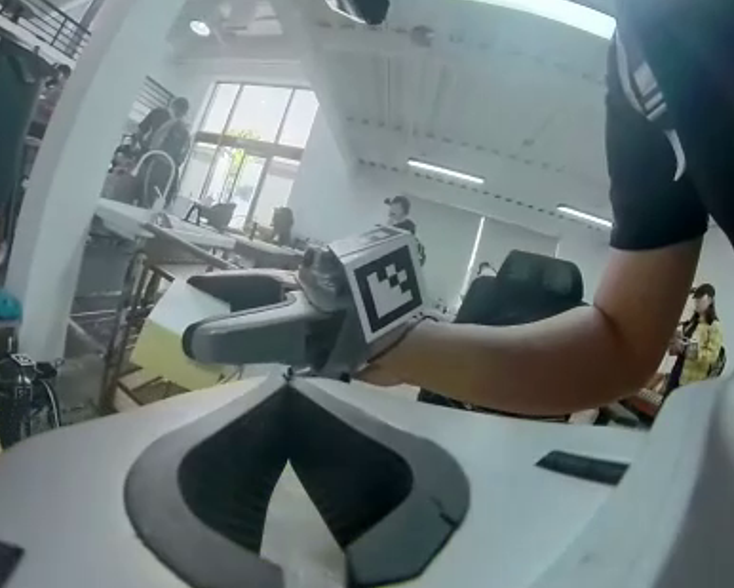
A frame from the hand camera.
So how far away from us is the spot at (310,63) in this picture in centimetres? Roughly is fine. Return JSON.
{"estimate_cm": 214}
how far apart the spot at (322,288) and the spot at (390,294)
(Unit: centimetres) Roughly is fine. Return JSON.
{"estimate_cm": 5}
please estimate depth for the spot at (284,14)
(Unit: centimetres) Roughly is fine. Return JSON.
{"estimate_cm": 149}
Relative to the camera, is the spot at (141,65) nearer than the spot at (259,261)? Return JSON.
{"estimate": true}
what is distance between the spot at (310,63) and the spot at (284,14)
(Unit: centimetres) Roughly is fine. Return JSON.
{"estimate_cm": 66}
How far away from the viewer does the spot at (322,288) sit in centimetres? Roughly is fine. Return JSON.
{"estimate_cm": 23}
